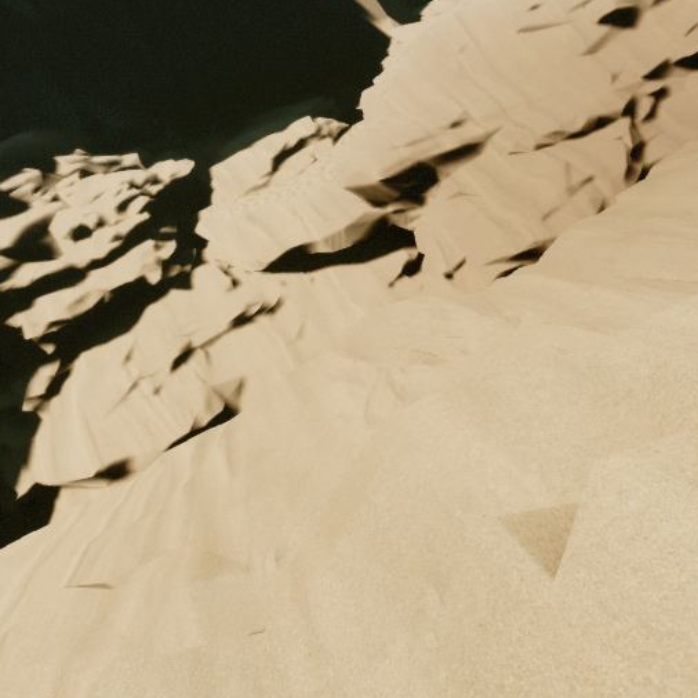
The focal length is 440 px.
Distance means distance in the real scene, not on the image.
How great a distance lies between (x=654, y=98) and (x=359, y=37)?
1036 centimetres

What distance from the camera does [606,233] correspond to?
6.68 m

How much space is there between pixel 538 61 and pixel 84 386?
14.5 meters

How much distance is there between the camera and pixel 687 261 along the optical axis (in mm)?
4954

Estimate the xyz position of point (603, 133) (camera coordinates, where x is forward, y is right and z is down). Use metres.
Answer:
(10.98, 6.51, -5.56)

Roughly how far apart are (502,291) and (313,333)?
6.48 metres

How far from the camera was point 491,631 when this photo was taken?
1056mm

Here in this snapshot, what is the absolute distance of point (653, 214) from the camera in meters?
6.49

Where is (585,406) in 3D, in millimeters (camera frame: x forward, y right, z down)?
(1753, 917, 213)

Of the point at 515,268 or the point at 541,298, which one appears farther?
the point at 515,268

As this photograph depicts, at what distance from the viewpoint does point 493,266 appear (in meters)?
10.6

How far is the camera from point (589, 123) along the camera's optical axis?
10936 millimetres

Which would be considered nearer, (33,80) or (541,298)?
(541,298)

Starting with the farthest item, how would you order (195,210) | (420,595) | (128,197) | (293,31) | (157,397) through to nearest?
(293,31), (195,210), (128,197), (157,397), (420,595)

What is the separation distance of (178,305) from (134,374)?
6.69 feet

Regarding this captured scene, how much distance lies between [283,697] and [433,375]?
9.27 ft

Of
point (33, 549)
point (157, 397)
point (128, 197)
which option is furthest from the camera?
point (128, 197)

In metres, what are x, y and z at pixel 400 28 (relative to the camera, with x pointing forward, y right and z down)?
(15.61, 1.93, -12.03)

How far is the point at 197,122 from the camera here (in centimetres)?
1606

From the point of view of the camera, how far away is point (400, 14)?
662 inches

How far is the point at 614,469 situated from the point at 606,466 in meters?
0.02

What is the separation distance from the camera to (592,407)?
173 centimetres

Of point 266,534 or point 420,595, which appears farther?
point 266,534
